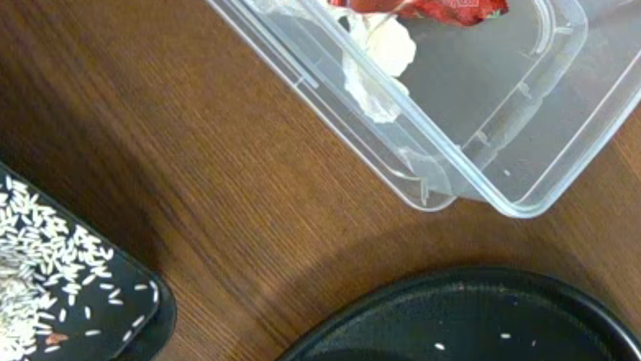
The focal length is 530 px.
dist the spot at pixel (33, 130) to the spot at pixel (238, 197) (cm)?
10.5 cm.
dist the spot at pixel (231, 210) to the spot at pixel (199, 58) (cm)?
8.6 cm.
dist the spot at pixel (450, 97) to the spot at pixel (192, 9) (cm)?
16.1 cm.
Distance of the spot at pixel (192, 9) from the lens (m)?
0.308 m.
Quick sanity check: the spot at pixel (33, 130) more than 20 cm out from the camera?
Yes.
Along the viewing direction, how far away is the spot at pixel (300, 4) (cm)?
22.5 cm.
